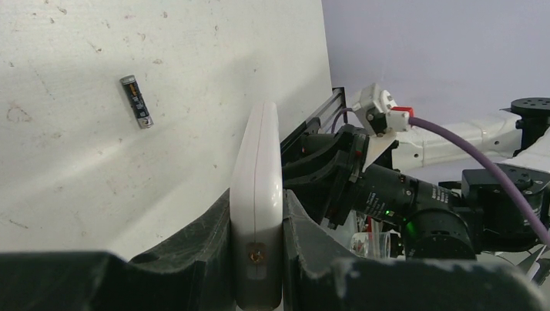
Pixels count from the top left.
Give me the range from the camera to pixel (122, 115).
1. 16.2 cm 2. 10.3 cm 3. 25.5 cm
3.
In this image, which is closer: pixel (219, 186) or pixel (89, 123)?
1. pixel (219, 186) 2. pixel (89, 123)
2.
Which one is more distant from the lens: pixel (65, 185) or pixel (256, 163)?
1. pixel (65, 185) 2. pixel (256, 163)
1.
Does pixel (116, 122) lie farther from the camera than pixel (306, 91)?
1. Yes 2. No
2.
